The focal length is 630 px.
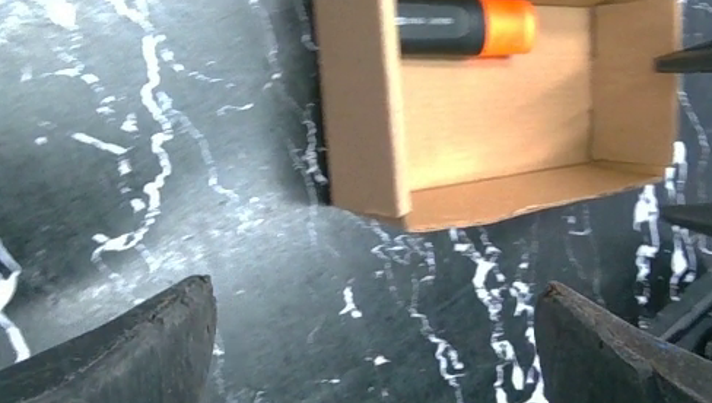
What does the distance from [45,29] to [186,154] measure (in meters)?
0.062

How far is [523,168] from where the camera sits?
0.336 m

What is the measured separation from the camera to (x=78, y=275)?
227mm

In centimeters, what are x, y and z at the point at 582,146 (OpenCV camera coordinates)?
(13.1, -3.1, 35.9)

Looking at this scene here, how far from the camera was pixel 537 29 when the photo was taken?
33.2 centimetres

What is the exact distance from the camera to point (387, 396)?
30.7cm

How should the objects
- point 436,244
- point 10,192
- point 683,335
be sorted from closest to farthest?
1. point 10,192
2. point 436,244
3. point 683,335

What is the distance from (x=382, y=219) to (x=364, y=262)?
50mm

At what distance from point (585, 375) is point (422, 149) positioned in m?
0.197

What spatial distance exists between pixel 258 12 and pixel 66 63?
7.4 centimetres

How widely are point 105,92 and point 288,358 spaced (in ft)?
0.431

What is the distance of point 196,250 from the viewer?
0.249 meters

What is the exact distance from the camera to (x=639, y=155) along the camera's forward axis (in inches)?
13.30

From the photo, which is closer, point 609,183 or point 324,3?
point 324,3

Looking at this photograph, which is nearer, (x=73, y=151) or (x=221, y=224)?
(x=73, y=151)

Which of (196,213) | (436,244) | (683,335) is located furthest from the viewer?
(683,335)

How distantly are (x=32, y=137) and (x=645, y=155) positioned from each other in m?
0.291

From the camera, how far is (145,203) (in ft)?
0.778

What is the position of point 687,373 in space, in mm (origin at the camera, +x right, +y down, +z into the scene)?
(47, 24, 87)

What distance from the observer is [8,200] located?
214 mm

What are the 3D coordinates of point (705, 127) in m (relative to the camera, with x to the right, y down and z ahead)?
(0.245, -0.052, 0.431)

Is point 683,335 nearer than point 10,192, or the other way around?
point 10,192

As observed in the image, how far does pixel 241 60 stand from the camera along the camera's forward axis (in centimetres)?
25.1
